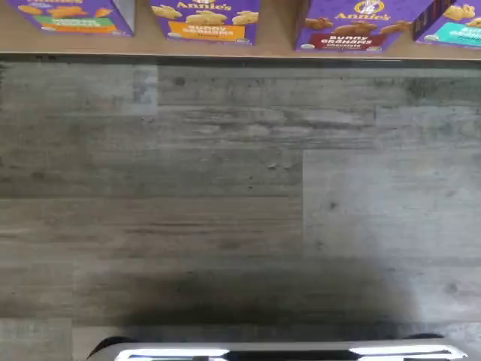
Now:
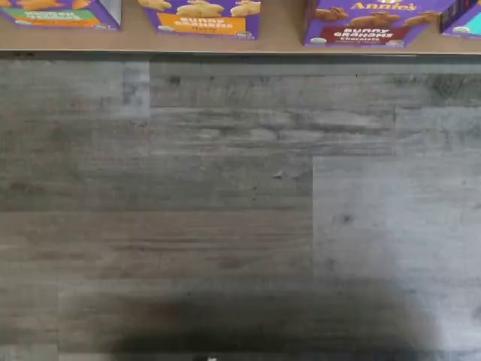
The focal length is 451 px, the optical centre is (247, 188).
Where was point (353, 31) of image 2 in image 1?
[337, 38]
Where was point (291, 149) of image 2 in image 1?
[283, 143]
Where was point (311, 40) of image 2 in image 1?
[301, 46]
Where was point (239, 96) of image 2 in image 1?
[237, 96]
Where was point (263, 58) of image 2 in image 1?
[259, 62]
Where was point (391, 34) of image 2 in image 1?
[370, 41]
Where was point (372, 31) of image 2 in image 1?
[353, 39]
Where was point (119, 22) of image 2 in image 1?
[132, 29]
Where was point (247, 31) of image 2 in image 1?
[246, 38]
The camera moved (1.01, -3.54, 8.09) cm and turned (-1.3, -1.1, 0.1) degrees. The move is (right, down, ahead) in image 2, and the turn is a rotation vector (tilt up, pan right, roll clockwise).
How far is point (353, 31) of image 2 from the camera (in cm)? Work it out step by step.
Match in image 1: (337, 38)
Lens distortion: small
Corrected for the turn = (337, 38) rotated by (1.3, 1.1, -0.1) degrees = (347, 26)
Disparity in x = 347 - 353 = -6 px, too small to triangulate
Depth ≈ 55.4 cm
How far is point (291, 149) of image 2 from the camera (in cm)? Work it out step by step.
Match in image 1: (283, 143)
Lens distortion: small
Corrected for the turn = (283, 143) rotated by (1.3, 1.1, -0.1) degrees = (292, 132)
Disparity in y = 132 - 149 = -17 px
Pixels from centre = 132 - 188 = -56 px
Depth = (focal length · move down - pixels from centre · move ahead) / disparity = (451 · (-3.54) - (-56) · 8.09) / (-17) = (-1596.54 - (-453.04)) / (-17) = -1143.5 / (-17) = 67.3 cm
